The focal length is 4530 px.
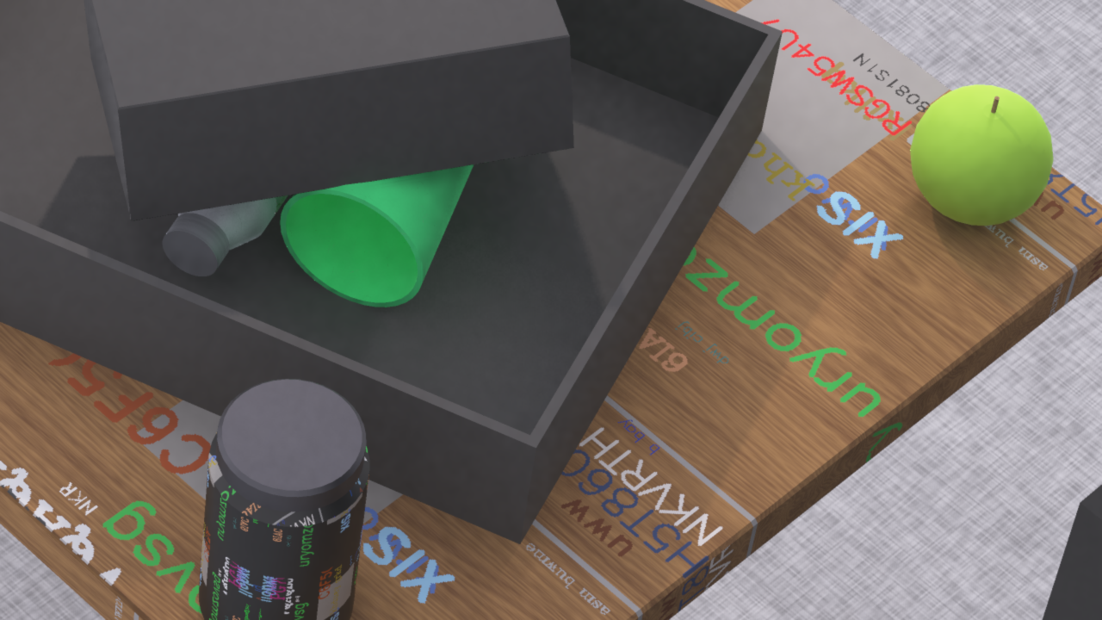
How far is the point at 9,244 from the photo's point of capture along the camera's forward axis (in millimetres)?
2145

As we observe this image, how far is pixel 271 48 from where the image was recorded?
214.1cm

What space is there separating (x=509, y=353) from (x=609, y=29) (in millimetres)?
200

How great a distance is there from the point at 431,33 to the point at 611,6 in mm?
177

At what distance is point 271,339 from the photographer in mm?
2111

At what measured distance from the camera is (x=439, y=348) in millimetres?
2207

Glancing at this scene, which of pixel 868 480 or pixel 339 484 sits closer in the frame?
pixel 339 484

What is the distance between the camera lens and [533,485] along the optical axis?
2.113 m

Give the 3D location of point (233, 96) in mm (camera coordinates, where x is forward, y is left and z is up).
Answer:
(2120, 149, 100)

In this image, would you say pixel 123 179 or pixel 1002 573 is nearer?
pixel 123 179

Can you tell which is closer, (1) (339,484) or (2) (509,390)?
(1) (339,484)

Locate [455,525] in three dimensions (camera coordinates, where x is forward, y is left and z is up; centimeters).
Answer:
(214.4, 4.5, -10.2)

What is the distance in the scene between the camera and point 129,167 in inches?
83.96

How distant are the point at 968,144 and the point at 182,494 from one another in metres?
0.433

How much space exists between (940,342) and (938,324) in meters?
0.012

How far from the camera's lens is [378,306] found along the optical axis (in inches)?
87.17

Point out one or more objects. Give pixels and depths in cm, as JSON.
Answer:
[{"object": "jar", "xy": [284, 505], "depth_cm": 199.0}]

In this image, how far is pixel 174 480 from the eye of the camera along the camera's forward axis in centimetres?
214.3
